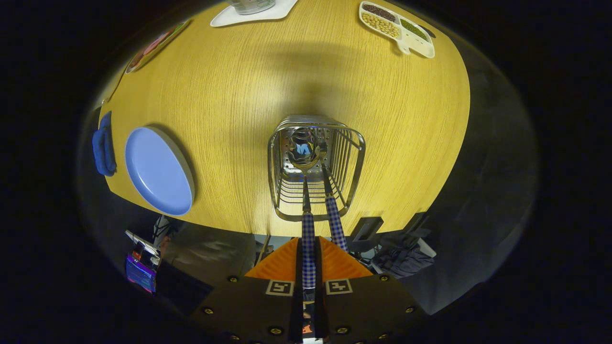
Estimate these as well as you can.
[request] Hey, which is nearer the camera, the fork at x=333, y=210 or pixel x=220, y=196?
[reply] The fork at x=333, y=210.
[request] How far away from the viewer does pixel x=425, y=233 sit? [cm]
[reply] Approximately 52.4 cm.
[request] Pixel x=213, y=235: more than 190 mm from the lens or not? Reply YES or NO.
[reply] YES.
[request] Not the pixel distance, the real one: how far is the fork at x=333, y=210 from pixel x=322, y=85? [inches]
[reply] Approximately 6.8 in.
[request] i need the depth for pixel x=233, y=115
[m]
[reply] Approximately 0.180 m.
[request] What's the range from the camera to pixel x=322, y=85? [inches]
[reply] Approximately 6.6 in.
